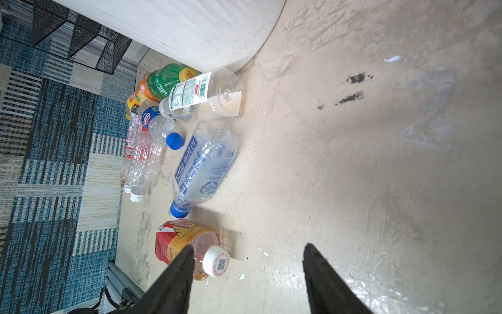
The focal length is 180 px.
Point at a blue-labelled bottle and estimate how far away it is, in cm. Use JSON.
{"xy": [208, 157], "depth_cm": 22.7}
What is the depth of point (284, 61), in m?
0.23
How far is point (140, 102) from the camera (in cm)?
47.1
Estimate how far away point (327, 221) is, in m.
0.17
